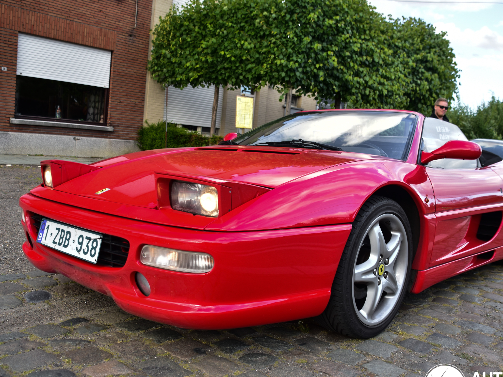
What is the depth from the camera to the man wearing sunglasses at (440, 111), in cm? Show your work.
Opposite edges: (440, 97), (440, 119)
Actual size parallel to the image plane ≈ 27.2 cm
Size in pixels = 119 - 97 = 22 px
Focal length ≈ 460 px
Distance = focal length · actual size / size in pixels = 460 · 27.2 / 22 = 568.7 cm
